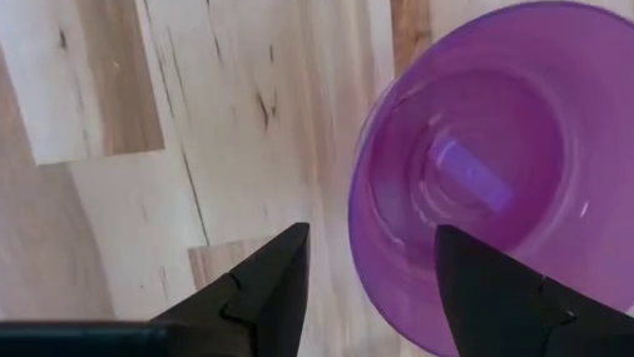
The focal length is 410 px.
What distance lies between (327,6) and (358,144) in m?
0.054

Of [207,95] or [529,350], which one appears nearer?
[529,350]

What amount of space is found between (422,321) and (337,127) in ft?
0.277

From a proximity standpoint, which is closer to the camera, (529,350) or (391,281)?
(529,350)

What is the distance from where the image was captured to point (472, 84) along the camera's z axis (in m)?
0.160

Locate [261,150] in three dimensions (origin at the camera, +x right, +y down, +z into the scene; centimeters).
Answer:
(-2.2, -1.1, 16.0)

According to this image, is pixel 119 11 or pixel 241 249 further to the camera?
pixel 241 249

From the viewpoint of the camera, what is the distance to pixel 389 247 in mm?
173

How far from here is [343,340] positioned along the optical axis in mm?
185

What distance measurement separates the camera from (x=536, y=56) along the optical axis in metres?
0.152

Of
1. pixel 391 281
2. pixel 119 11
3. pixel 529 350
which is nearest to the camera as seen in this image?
pixel 529 350

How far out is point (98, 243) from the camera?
16.1cm

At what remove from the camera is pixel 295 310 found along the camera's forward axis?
0.087 m

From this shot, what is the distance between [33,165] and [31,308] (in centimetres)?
5.7

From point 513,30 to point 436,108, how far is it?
0.130 ft

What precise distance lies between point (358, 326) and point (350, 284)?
0.071 feet

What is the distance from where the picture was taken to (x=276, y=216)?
0.549 ft

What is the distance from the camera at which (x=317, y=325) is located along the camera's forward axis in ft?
0.595

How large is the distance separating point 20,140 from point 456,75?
0.163m

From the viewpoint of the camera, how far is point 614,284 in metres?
0.161

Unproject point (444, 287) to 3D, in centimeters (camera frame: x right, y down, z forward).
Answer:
(3.0, 2.6, 9.5)

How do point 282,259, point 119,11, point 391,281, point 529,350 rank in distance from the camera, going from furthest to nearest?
point 391,281 > point 119,11 > point 282,259 > point 529,350

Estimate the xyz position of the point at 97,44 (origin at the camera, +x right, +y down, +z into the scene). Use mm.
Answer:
(-76, -47, 144)
